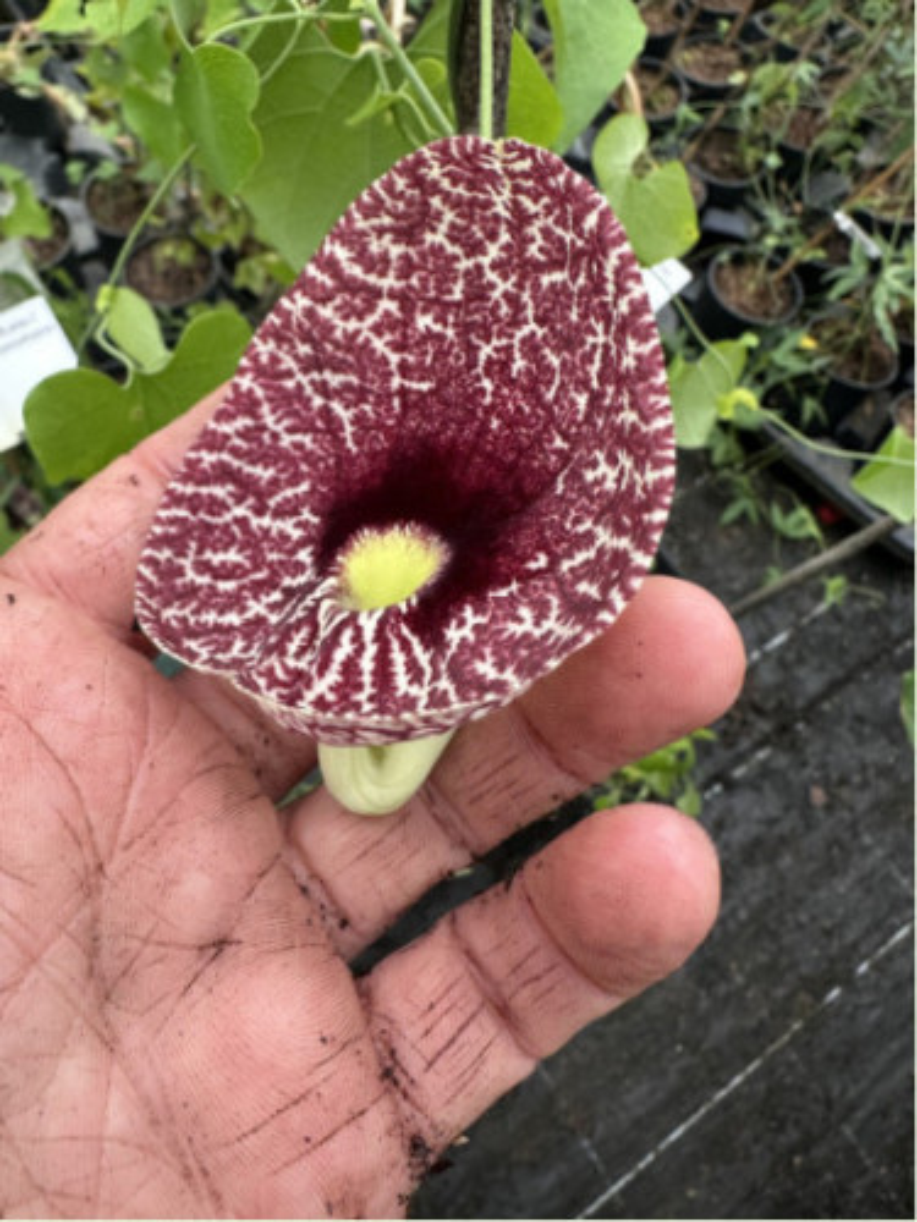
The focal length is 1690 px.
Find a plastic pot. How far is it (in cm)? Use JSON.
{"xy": [172, 272], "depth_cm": 144.9}
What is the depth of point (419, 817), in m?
0.913
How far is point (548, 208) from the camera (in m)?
0.708
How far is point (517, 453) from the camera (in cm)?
76.5
